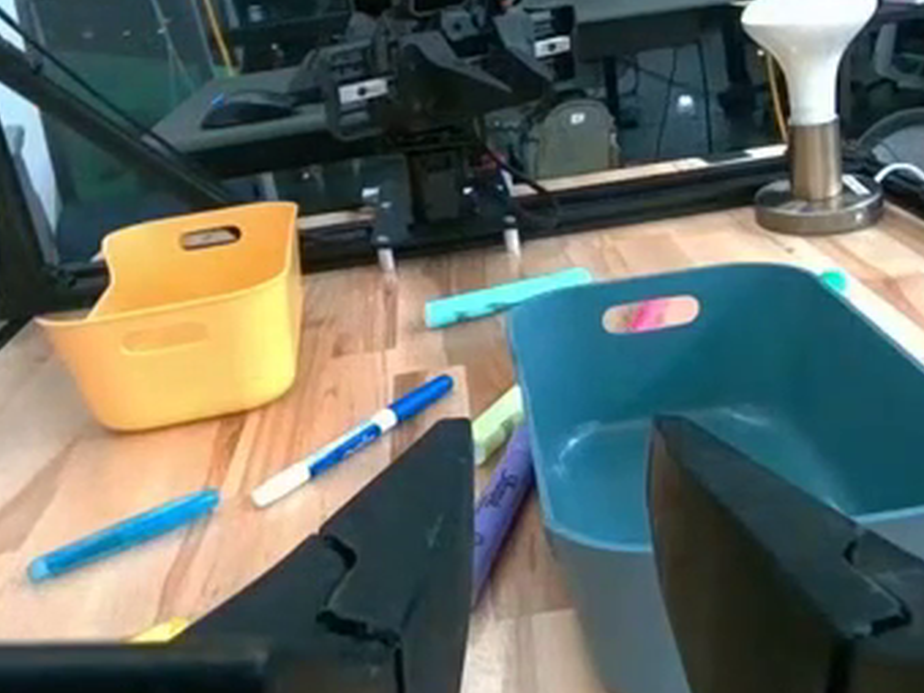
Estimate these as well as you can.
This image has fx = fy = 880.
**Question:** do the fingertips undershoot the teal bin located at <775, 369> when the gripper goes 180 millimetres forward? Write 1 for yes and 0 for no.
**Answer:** 1

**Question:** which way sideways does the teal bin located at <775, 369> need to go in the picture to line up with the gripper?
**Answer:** left

